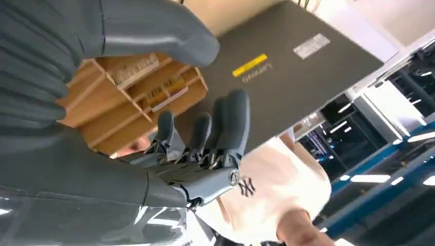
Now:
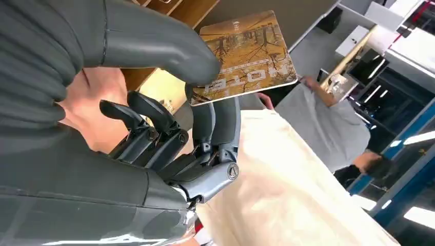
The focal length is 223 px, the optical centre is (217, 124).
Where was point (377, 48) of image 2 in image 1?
[348, 94]
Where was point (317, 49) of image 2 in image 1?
hidden
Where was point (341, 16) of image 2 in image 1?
hidden
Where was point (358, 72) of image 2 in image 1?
[329, 109]
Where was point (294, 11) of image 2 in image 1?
[257, 121]
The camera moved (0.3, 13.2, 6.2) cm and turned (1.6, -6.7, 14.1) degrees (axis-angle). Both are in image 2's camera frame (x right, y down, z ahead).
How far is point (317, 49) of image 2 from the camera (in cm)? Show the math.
Same point in image 1: hidden, so can't triangulate
Depth: about 257.3 cm
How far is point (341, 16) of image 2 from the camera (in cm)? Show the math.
Same point in image 1: hidden, so can't triangulate
Depth: about 247.8 cm
